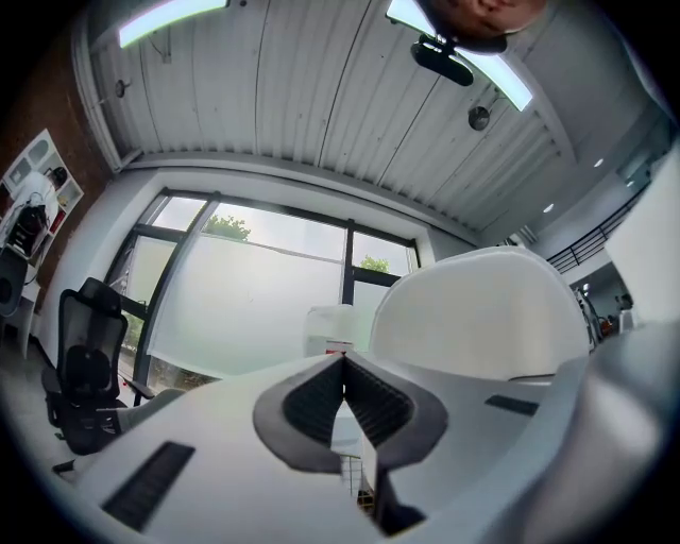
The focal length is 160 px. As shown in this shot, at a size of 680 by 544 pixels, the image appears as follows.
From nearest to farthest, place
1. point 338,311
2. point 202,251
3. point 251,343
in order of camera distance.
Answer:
point 338,311
point 251,343
point 202,251

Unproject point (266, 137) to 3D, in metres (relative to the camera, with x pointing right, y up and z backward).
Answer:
(-0.772, 1.397, -1.269)

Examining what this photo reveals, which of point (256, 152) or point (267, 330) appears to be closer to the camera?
point (267, 330)

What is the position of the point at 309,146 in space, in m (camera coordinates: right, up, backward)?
(-0.322, 1.303, -1.375)

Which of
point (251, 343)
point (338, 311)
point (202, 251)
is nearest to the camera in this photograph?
point (338, 311)

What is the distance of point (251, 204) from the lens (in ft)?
5.396

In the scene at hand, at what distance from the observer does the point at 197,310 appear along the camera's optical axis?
1.088 meters

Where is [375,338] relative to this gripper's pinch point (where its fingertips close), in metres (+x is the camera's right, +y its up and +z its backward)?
(0.046, -0.049, -0.126)

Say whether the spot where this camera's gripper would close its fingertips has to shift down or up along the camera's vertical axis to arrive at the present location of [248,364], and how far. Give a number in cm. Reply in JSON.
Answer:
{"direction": "down", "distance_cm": 68.0}

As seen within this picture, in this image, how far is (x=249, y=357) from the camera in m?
1.090

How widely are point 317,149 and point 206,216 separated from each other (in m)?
1.400

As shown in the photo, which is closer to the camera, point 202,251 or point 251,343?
point 251,343

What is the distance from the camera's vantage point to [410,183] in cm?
165.4

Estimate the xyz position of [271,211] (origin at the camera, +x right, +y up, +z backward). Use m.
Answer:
(-0.804, 0.704, -1.698)

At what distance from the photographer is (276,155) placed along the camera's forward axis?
1.462 metres

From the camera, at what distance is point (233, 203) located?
1588mm

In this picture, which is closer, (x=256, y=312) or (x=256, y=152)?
(x=256, y=312)

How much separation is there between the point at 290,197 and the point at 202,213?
3.272 feet

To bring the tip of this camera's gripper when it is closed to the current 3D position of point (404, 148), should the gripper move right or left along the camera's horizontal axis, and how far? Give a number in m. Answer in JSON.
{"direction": "right", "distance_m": 0.623}

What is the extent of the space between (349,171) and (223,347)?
210.6cm

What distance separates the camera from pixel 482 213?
1792 mm

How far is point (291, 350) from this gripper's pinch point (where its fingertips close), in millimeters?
1316

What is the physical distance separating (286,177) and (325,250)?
898 millimetres

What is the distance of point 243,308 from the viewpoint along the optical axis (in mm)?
1228

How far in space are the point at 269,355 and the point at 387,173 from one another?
7.011 feet

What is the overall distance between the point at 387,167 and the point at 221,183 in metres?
1.866

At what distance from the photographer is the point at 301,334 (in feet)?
4.222
